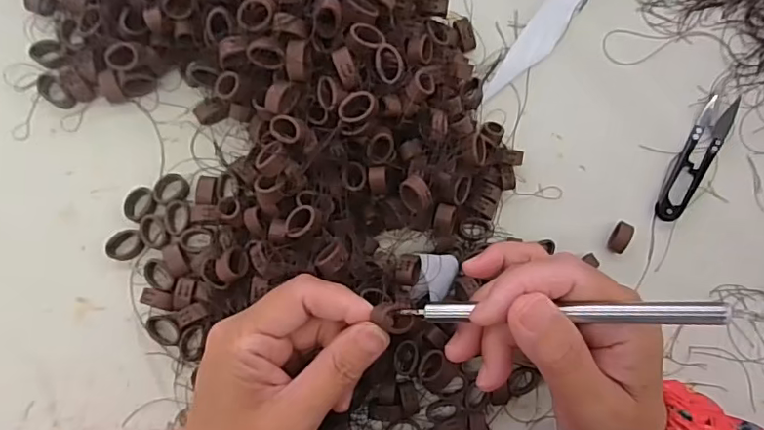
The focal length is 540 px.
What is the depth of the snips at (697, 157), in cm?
38.2
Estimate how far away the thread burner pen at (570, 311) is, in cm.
22.9
